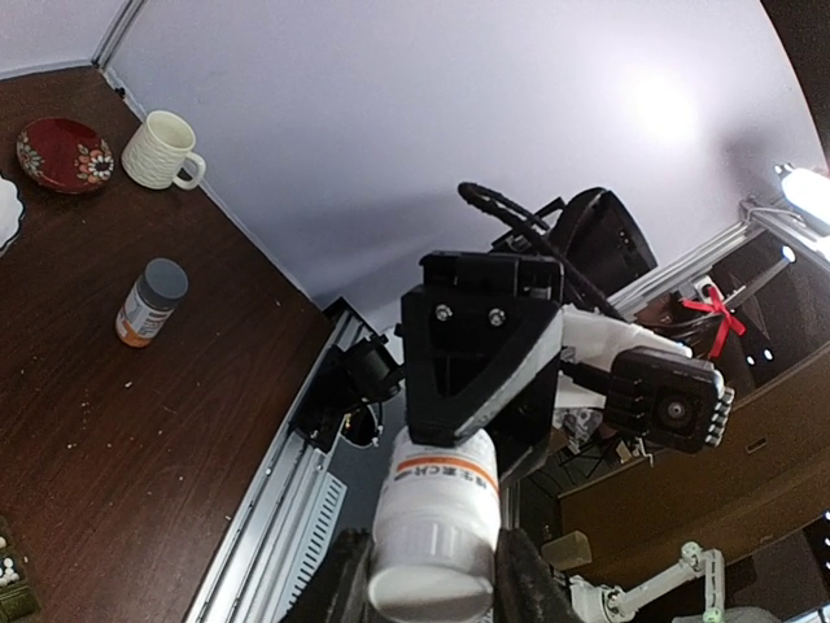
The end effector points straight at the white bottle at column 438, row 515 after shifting 1 millimeter to the right and 12 millimeters up.
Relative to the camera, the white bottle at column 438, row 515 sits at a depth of 89 millimeters.
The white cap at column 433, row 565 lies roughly 17 millimeters from the fingertips.
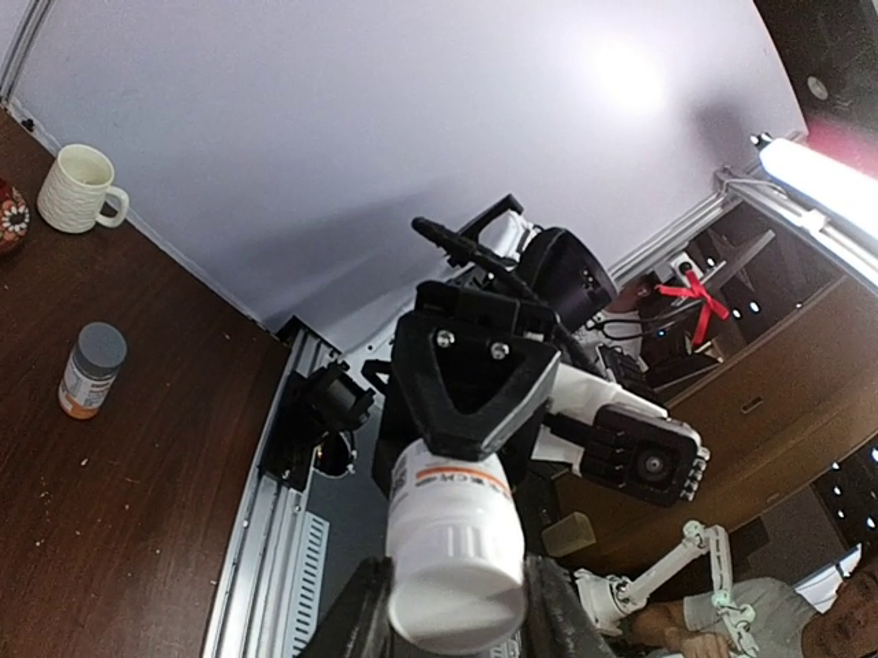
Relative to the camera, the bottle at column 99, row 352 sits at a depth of 340 millimeters.
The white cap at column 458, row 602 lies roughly 14 millimeters from the fingertips.
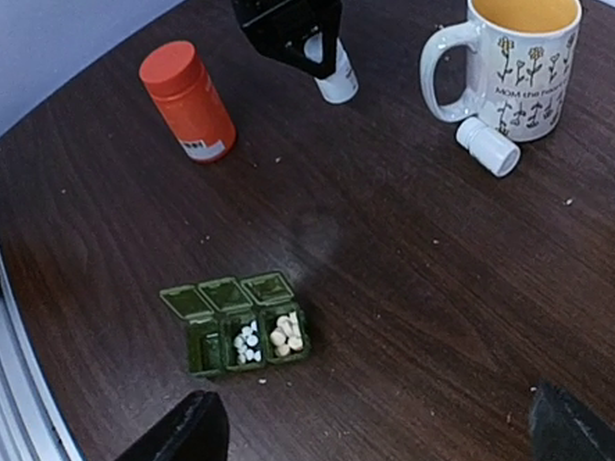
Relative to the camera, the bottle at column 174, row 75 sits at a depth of 344 millimeters.
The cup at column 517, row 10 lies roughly 351 millimeters from the fingertips.
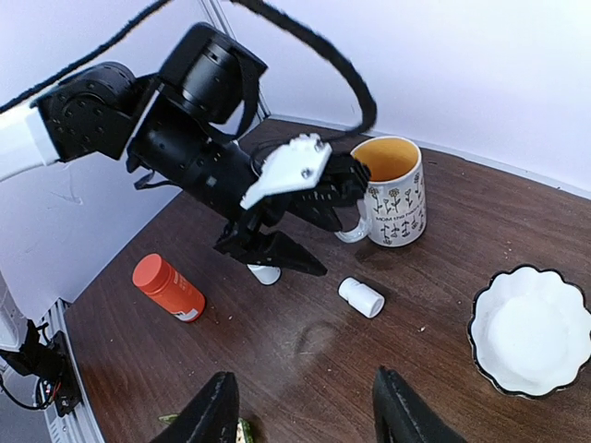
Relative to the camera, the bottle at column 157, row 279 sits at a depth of 362 millimeters.
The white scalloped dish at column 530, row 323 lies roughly 302 millimeters from the fingertips.
